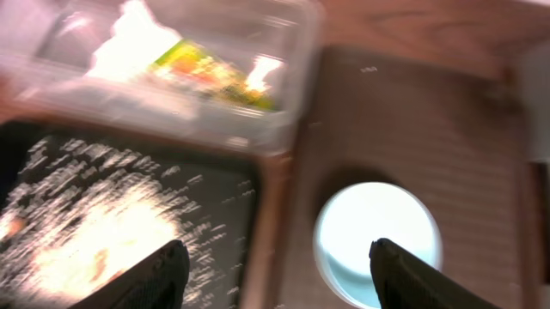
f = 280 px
> Should the jaws be shifted right to match up with the light-blue bowl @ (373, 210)?
yes
> Tell me the along-axis distance from the gripper's tips to the light-blue bowl. [centimeters]
18.1 cm
